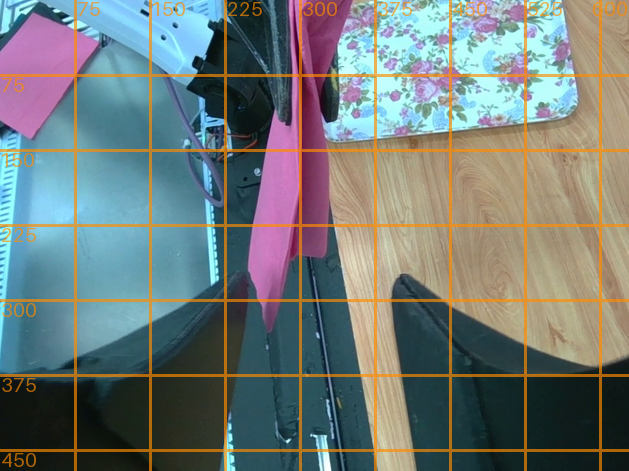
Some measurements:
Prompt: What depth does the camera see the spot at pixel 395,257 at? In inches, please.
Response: About 19.1 inches

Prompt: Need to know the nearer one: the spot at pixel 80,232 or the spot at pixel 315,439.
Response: The spot at pixel 315,439

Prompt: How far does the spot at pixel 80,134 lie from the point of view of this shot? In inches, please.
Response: About 26.8 inches

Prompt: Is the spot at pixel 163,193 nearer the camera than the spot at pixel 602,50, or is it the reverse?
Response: The spot at pixel 602,50

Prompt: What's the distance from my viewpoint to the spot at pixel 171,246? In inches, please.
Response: About 22.4 inches

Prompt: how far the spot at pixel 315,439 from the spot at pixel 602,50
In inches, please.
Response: About 21.7 inches

